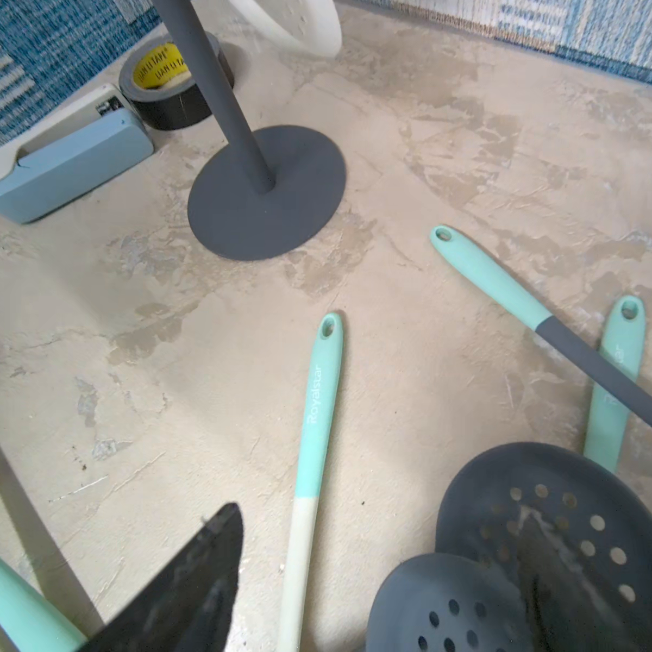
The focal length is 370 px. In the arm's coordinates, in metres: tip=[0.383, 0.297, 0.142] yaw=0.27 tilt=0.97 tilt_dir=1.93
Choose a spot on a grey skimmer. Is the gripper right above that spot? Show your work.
Grey skimmer: at (620, 496)
Spot straight below the gripper: (411, 535)
Error right in the image ≈ 0.090 m
Error up in the image ≈ 0.014 m
Image right, in the arm's axes = (cos(yaw), sin(yaw)) = (cos(0.27), sin(0.27)) = (0.964, 0.267)
Image up, in the arm's axes = (-sin(yaw), cos(yaw)) = (-0.267, 0.964)
Move = error right · image right + error up · image up = 0.090 · (0.964, 0.267) + 0.014 · (-0.267, 0.964) = (0.083, 0.038) m
Goal = tip + move = (0.383, 0.297) + (0.083, 0.038) = (0.466, 0.335) m
Length of the move = √(0.083² + 0.038²) = 0.091 m
Lined up (within 0.02 m)? 0.091 ≥ 0.02, so no
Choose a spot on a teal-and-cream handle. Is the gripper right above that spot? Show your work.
Teal-and-cream handle: at (317, 430)
Spot straight below the gripper: (411, 535)
Error right in the image ≈ -0.054 m
Error up in the image ≈ 0.052 m
Image right, in the arm's axes = (cos(yaw), sin(yaw)) = (cos(0.27), sin(0.27)) = (0.964, 0.267)
Image up, in the arm's axes = (-sin(yaw), cos(yaw)) = (-0.267, 0.964)
Move = error right · image right + error up · image up = -0.054 · (0.964, 0.267) + 0.052 · (-0.267, 0.964) = (-0.066, 0.036) m
Goal = tip + move = (0.383, 0.297) + (-0.066, 0.036) = (0.317, 0.333) m
Length of the move = √((-0.066)² + 0.036²) = 0.075 m
Lined up (within 0.02 m)? 0.075 ≥ 0.02, so no
